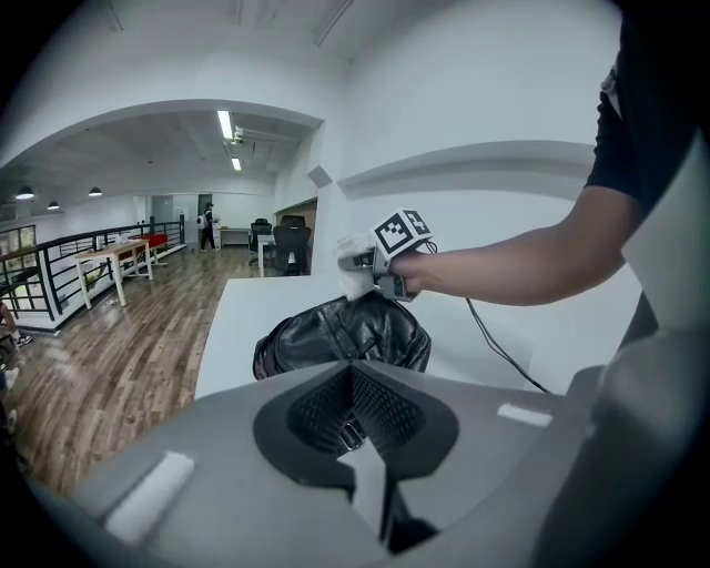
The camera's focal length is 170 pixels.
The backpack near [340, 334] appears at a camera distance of 35.0 centimetres.
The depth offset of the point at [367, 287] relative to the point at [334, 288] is -38.0 centimetres.
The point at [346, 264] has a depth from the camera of 35.6 centimetres.
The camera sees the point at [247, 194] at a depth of 447.0 centimetres.
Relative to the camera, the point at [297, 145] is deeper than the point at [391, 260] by 270.1 centimetres.
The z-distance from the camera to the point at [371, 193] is 128.4 centimetres.
